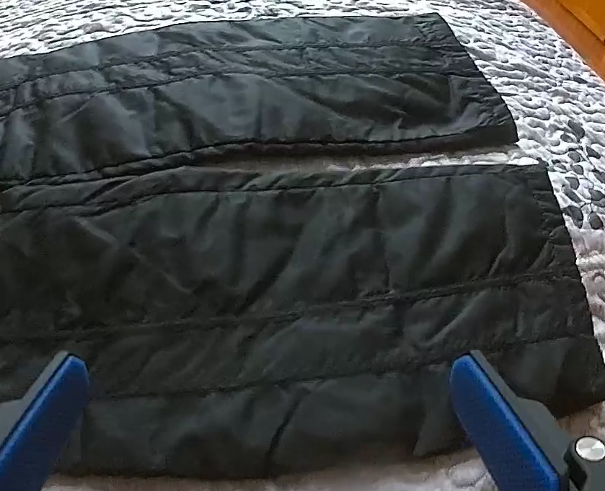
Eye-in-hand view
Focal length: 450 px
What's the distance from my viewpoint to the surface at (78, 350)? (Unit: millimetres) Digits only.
240
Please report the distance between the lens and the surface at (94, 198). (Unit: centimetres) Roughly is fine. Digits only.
29
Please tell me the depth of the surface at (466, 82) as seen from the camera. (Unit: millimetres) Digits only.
398
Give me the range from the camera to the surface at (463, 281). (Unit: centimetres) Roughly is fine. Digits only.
28
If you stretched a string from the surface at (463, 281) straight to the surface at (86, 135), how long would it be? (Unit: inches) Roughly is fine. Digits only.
12
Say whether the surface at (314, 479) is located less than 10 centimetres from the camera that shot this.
No.
